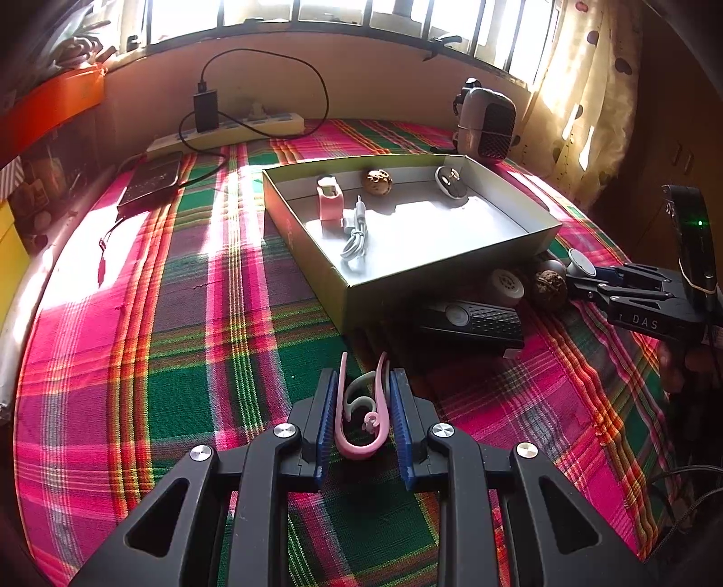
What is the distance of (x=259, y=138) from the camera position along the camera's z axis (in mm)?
349

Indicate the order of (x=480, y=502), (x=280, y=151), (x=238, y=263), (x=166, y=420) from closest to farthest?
(x=480, y=502) → (x=166, y=420) → (x=238, y=263) → (x=280, y=151)

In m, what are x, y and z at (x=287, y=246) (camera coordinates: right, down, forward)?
(-0.052, -0.042, 0.187)

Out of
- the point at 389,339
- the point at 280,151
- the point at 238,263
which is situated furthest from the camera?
the point at 280,151

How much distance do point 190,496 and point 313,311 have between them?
0.12 meters

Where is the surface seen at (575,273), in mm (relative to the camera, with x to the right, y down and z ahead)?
(176, -28, 179)

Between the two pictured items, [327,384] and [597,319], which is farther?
[597,319]

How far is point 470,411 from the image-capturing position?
12.7 centimetres

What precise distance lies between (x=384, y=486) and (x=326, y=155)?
0.35 meters

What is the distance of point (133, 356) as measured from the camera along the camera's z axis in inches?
4.64

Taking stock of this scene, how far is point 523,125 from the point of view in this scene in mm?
610

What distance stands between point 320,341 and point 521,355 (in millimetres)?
123

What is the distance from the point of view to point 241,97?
1.217ft

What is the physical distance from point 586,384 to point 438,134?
0.56 metres

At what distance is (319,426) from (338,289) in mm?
65

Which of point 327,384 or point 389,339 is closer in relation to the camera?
point 327,384

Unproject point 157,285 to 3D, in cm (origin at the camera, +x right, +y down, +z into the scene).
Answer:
(-13.9, -1.5, 15.2)

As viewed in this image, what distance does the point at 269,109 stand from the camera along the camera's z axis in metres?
0.41

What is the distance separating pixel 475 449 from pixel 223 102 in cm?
58.6

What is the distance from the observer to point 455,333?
0.430ft

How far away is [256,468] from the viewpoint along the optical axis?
0.201 ft

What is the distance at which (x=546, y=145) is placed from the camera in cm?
59.0

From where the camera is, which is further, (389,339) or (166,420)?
(389,339)
